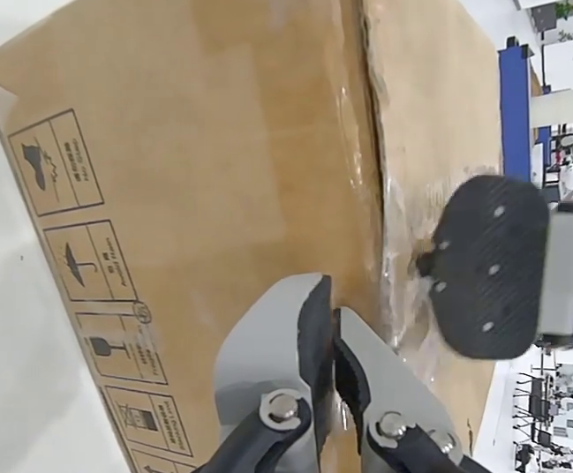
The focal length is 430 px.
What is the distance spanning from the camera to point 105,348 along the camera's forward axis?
0.190 m

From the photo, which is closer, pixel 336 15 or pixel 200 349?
pixel 336 15

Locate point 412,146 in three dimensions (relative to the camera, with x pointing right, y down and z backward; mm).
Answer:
(41, -29, -141)

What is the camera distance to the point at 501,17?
5.324 meters

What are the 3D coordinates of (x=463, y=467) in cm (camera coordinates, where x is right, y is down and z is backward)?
(3.4, 4.4, -7.1)

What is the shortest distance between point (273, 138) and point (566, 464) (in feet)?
24.161

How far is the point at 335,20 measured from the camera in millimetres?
107

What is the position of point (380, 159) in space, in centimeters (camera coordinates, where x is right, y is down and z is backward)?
(2.6, -2.1, -12.0)

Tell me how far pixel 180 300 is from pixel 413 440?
104 millimetres

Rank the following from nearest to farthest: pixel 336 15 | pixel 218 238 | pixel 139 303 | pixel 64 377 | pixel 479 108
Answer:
1. pixel 336 15
2. pixel 218 238
3. pixel 139 303
4. pixel 64 377
5. pixel 479 108

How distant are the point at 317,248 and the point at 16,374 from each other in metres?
0.146

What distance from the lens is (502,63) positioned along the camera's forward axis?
3.497 ft

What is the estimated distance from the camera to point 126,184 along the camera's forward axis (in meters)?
0.153

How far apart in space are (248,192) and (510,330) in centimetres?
9.3

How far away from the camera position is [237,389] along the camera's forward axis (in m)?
0.095

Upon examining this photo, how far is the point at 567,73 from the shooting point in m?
6.284

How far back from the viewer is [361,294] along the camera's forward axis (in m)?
0.120

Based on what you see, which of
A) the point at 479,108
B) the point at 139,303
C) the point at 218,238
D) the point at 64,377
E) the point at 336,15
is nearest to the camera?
the point at 336,15

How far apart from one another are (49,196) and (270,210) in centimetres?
10.1

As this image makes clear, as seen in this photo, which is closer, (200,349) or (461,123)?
(200,349)

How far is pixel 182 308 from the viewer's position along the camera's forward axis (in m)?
0.157

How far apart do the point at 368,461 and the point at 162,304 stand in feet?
0.350
